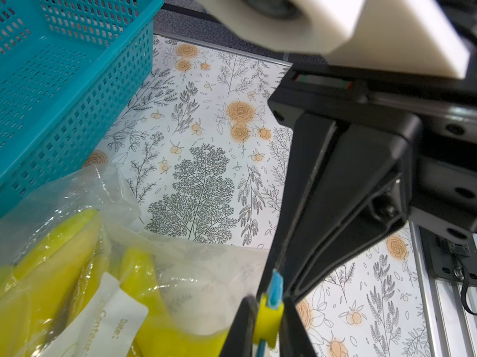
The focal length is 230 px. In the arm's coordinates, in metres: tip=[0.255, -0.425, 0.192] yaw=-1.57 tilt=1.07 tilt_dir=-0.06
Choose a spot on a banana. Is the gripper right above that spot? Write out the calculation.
Banana: pixel (3, 342)
Where the gripper would land: (263, 306)
Offset right in the picture ≈ -0.161 m
Offset up in the picture ≈ -0.010 m
Picture right, in the arm's axes = (cos(yaw), sin(yaw)) = (cos(-1.57), sin(-1.57)) = (0.001, -1.000)
Picture up, in the arm's axes = (-sin(yaw), cos(yaw)) = (1.000, 0.001)
Move = offset right * picture right + offset up * picture up = -0.161 * (0.001, -1.000) + (-0.010) * (1.000, 0.001) = (-0.010, 0.161) m
Goal = tip + move = (0.255, -0.425) + (-0.010, 0.161) = (0.245, -0.264) m
Length of the move = sqrt((-0.010)^2 + 0.161^2) = 0.161 m
Lined up (within 0.02 m)? 0.161 >= 0.02, so no
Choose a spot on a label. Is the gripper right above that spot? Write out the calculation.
Label: pixel (84, 356)
Where the gripper would land: (263, 306)
Offset right in the picture ≈ -0.106 m
Offset up in the picture ≈ -0.018 m
Picture right, in the arm's axes = (cos(yaw), sin(yaw)) = (cos(-1.57), sin(-1.57)) = (0.001, -1.000)
Picture up, in the arm's axes = (-sin(yaw), cos(yaw)) = (1.000, 0.001)
Move = offset right * picture right + offset up * picture up = -0.106 * (0.001, -1.000) + (-0.018) * (1.000, 0.001) = (-0.018, 0.106) m
Goal = tip + move = (0.255, -0.425) + (-0.018, 0.106) = (0.237, -0.319) m
Length of the move = sqrt((-0.018)^2 + 0.106^2) = 0.108 m
Lined up (within 0.02 m)? 0.108 >= 0.02, so no
